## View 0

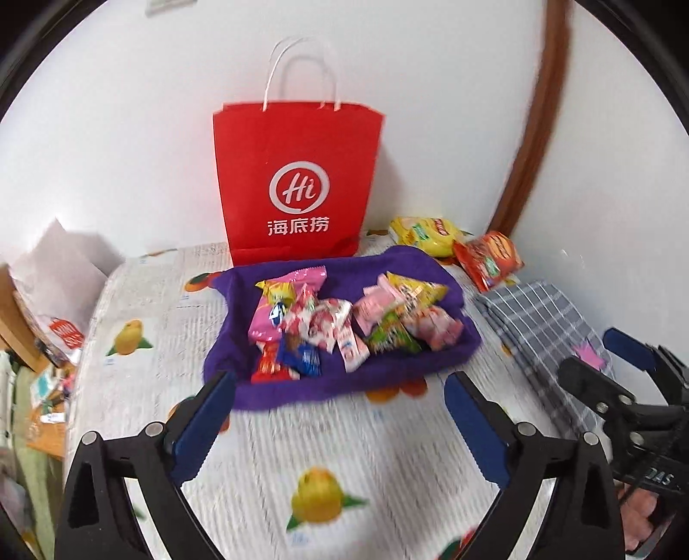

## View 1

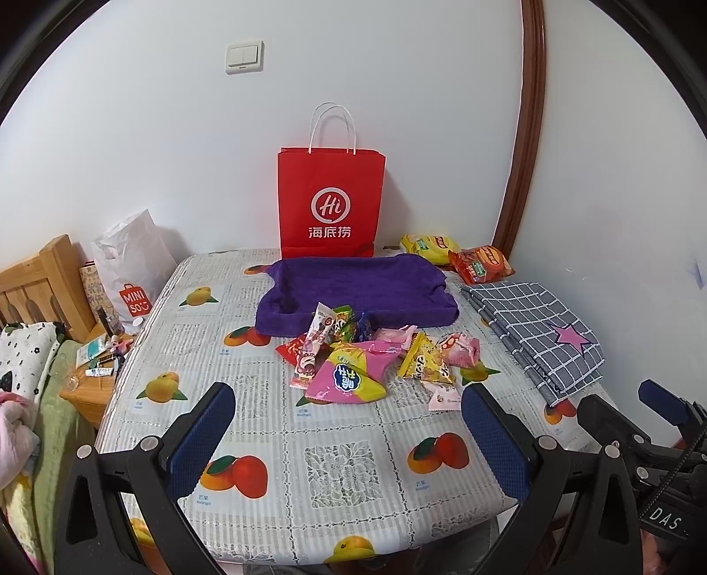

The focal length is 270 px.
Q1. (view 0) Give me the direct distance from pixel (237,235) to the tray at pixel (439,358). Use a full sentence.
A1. The direct distance between pixel (237,235) and the tray at pixel (439,358) works out to 0.342 m.

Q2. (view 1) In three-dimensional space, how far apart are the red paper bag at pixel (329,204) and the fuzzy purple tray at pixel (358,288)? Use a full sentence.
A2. The Euclidean distance from the red paper bag at pixel (329,204) to the fuzzy purple tray at pixel (358,288) measures 0.194 m.

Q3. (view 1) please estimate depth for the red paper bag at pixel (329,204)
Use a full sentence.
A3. Seen from the camera, the red paper bag at pixel (329,204) lies at a depth of 0.558 m.

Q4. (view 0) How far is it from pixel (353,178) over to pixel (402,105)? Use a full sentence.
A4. Measured in 3D, the distance from pixel (353,178) to pixel (402,105) is 0.210 m.

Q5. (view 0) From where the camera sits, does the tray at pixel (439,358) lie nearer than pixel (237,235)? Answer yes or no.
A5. yes

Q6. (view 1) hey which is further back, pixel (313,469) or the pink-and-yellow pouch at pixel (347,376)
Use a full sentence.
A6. Given pixel (313,469) and the pink-and-yellow pouch at pixel (347,376), the farther one from the lens is the pink-and-yellow pouch at pixel (347,376).

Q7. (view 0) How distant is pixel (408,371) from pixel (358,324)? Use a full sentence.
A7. Measured point to point, pixel (358,324) and pixel (408,371) are 0.101 m apart.

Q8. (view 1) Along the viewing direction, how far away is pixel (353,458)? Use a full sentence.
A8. The camera's distance to pixel (353,458) comes out to 0.281 m.

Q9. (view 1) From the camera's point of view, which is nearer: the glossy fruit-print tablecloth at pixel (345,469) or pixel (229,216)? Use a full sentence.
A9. The glossy fruit-print tablecloth at pixel (345,469) and pixel (229,216) differ in depth, and the closer of them is the glossy fruit-print tablecloth at pixel (345,469).

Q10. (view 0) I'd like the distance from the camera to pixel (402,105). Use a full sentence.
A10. Along the camera's viewing axis, pixel (402,105) is 0.386 m out.

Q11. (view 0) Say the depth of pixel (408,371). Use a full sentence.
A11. Seen from the camera, pixel (408,371) lies at a depth of 0.306 m.

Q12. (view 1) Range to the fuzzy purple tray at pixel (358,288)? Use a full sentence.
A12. The depth at the fuzzy purple tray at pixel (358,288) is 0.577 m.

